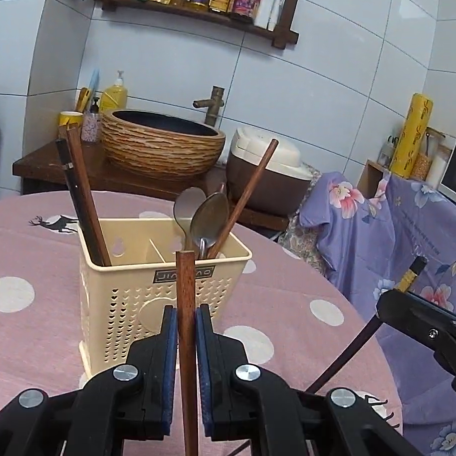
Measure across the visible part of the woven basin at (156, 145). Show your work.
Actual size ≈ 34.1 cm
Edges: (101, 134), (218, 157)
Size in the image = sqrt((218 - 101)^2 + (157 - 134)^2) = 119 px
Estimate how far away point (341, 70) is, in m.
1.01
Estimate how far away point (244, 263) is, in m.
0.26
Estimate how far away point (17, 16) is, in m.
0.59
